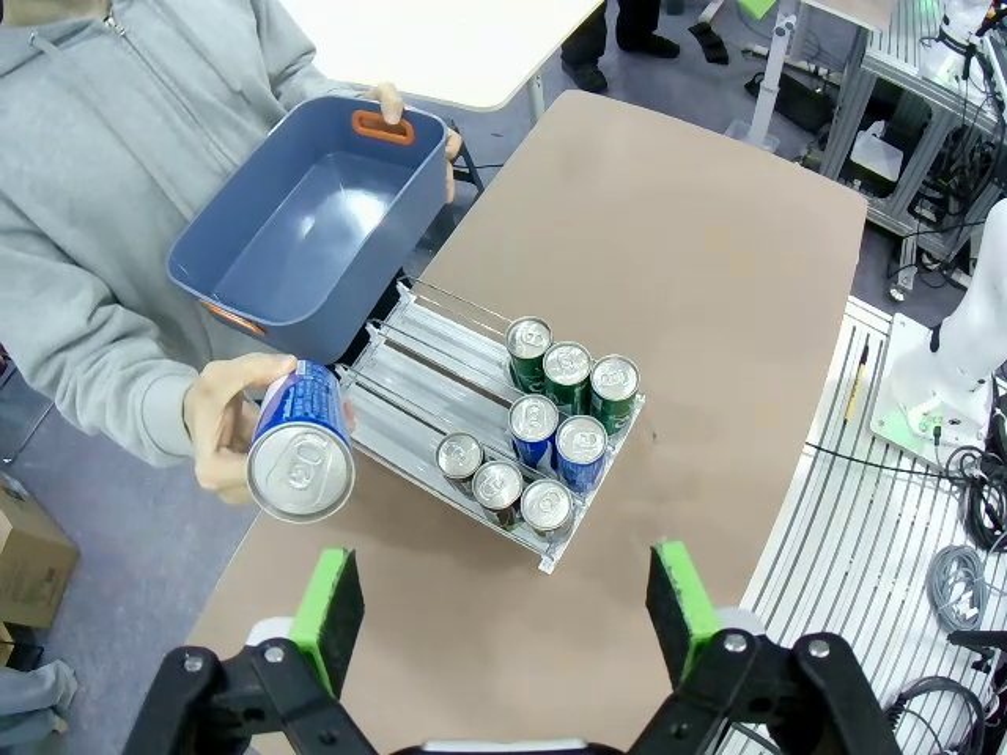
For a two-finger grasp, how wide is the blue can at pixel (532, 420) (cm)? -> 4.3 centimetres
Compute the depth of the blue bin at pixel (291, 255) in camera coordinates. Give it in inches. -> 23.6 inches
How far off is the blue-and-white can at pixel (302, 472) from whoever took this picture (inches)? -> 10.1 inches
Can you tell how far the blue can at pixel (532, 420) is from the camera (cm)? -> 57.4 centimetres
